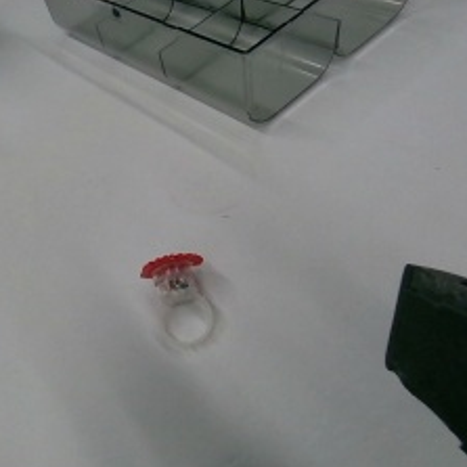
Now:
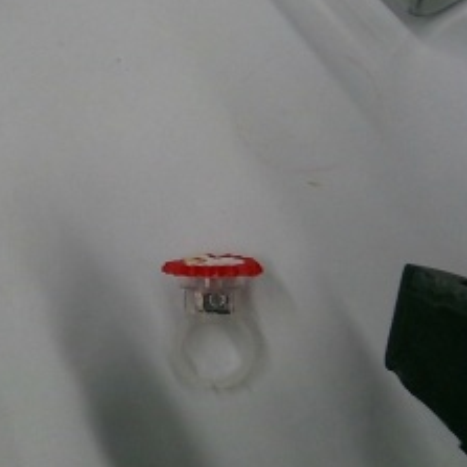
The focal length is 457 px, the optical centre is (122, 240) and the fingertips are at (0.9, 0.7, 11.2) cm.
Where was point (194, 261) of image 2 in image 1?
[158, 259]
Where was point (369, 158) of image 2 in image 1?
[255, 196]
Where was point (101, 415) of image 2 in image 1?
[118, 391]
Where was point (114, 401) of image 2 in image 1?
[123, 376]
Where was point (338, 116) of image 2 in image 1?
[230, 179]
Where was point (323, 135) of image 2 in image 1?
[224, 190]
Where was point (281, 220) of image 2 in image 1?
[210, 238]
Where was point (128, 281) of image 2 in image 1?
[118, 295]
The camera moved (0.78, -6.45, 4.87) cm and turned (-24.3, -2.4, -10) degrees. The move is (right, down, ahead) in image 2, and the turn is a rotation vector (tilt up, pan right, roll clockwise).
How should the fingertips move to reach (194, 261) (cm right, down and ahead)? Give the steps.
Same point in image 1: (158, 259)
Lens distortion: small
Corrected for the turn = (158, 259) rotated by (24.3, 2.4, 10) degrees = (195, 65)
Shift in y = 65 - 261 = -196 px
Pixels from centre = 65 - 240 = -175 px
Depth = (focal length * move down - pixels from centre * move ahead) / shift = (457 * (-6.45) - (-175) * 4.87) / (-196) = (-2947.65 - (-852.25)) / (-196) = -2095.4 / (-196) = 10.7 cm
Right of the camera = (x - centre x) * depth / focal length = (194 - 122) * 10.7 / 457 = 1.7 cm
Down from the camera = (y - centre y) * depth / focal length = (261 - 240) * 10.7 / 457 = 0.5 cm
Offset = (right, down, depth) - fingertips = (1.7, 0.5, 10.7) - (0.9, 0.7, 11.2) = (0.8, -0.2, -0.5) cm
Between the fingers? yes
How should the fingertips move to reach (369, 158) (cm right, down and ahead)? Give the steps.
Same point in image 1: (255, 196)
Lens distortion: small
Corrected for the turn = (255, 196) rotated by (24.3, 2.4, 10) degrees = (321, 9)
Shift in y = 9 - 158 = -149 px
Pixels from centre = 9 - 240 = -231 px
Depth = (focal length * move down - pixels from centre * move ahead) / shift = (457 * (-6.45) - (-231) * 4.87) / (-149) = (-2947.65 - (-1124.97)) / (-149) = -1822.68 / (-149) = 12.2 cm
Right of the camera = (x - centre x) * depth / focal length = (369 - 122) * 12.2 / 457 = 6.6 cm
Down from the camera = (y - centre y) * depth / focal length = (158 - 240) * 12.2 / 457 = -2.2 cm
Offset = (right, down, depth) - fingertips = (6.6, -2.2, 12.2) - (0.9, 0.7, 11.2) = (5.7, -2.9, 1.0) cm
Between the fingers? no
